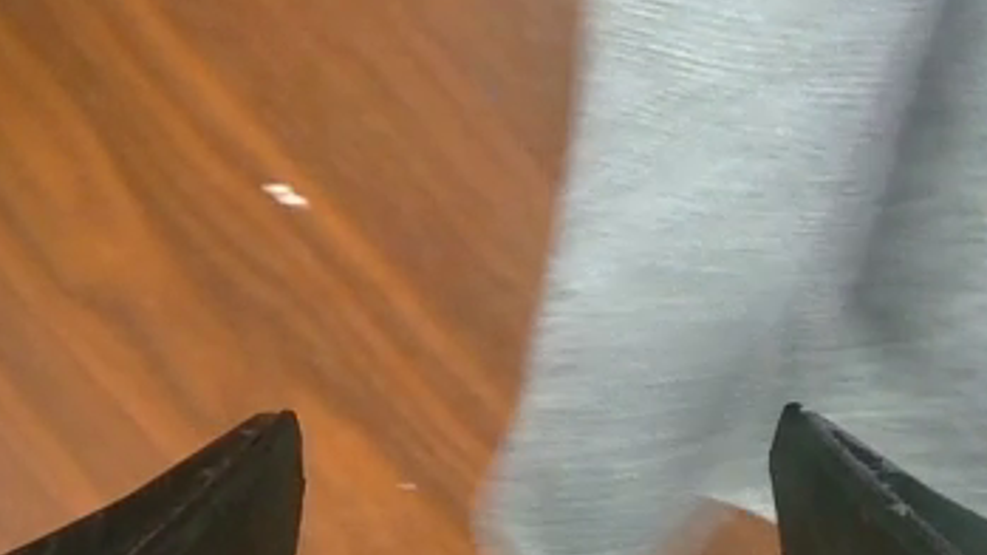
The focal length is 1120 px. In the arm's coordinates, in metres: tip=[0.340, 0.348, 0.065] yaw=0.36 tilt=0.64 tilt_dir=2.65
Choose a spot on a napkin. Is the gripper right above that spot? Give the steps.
Napkin: at (971, 29)
Spot straight below the gripper: (657, 309)
Error right in the picture ≈ 0.043 m
Error up in the picture ≈ 0.050 m
Picture right, in the arm's axes = (cos(yaw), sin(yaw)) = (cos(0.36), sin(0.36)) = (0.936, 0.352)
Picture up, in the arm's axes = (-sin(yaw), cos(yaw)) = (-0.352, 0.936)
Move = error right × picture right + error up × picture up = 0.043 × (0.936, 0.352) + 0.050 × (-0.352, 0.936) = (0.023, 0.062) m
Target = tip + move = (0.340, 0.348) + (0.023, 0.062) = (0.363, 0.410) m
Length of the move = √(0.023² + 0.062²) = 0.066 m
Lined up (within 0.02 m)? 0.066 ≥ 0.02, so no
